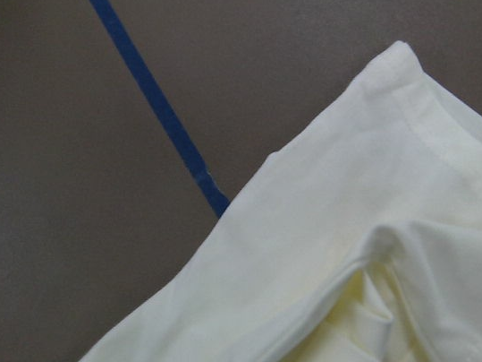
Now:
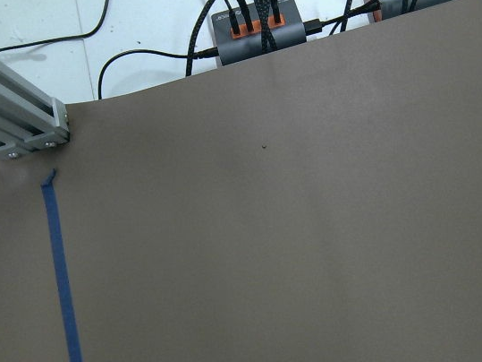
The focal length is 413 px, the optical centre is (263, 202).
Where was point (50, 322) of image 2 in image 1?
[74, 12]
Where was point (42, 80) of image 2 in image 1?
out of view
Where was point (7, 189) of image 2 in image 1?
out of view
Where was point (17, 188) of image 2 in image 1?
out of view
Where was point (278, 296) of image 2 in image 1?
out of view
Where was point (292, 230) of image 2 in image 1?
out of view
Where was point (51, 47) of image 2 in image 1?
out of view
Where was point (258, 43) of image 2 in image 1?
out of view
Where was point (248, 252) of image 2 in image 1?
out of view
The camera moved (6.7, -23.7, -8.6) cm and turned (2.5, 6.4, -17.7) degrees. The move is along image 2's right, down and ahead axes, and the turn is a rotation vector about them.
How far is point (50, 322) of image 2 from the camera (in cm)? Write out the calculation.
Match in image 1: (74, 12)
Lens distortion: small
Corrected for the turn = (74, 12) rotated by (-2.5, -6.4, 17.7) degrees = (89, -32)
Disparity in y = -32 - 322 = -354 px
Pixels from centre = -32 - 202 = -234 px
Depth = (focal length * move down - pixels from centre * move ahead) / disparity = (413 * (-23.7) - (-234) * (-8.6)) / (-354) = (-9788.1 - 2012.4) / (-354) = -11800.5 / (-354) = 33.3 cm
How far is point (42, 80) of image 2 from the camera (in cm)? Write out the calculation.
Match in image 1: out of view, so can't triangulate
Depth ≈ 48.9 cm
